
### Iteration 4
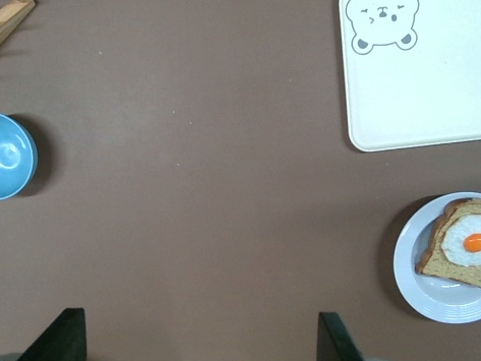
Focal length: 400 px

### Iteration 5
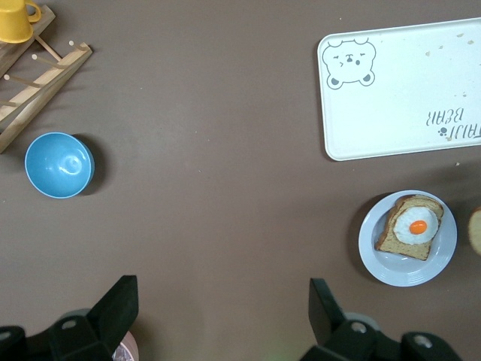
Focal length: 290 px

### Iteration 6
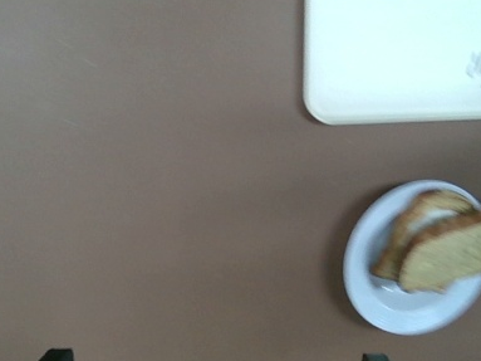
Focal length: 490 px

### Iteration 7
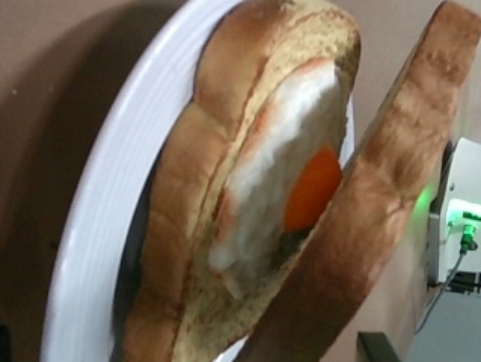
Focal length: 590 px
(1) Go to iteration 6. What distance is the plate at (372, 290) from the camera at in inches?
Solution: 26.0 in.
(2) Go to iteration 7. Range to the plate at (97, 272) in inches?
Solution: 5.7 in.
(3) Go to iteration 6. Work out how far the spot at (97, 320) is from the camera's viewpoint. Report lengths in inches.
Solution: 24.2 in.
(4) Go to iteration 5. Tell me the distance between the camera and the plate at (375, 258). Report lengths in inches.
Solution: 25.7 in.
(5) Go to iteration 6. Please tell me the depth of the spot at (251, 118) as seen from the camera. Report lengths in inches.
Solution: 23.7 in.
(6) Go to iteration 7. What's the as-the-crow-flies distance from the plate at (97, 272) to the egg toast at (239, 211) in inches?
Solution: 2.1 in.
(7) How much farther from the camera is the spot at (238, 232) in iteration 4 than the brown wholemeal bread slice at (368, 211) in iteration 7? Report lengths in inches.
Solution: 20.1 in.
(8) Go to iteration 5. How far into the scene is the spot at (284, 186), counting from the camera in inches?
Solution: 25.8 in.
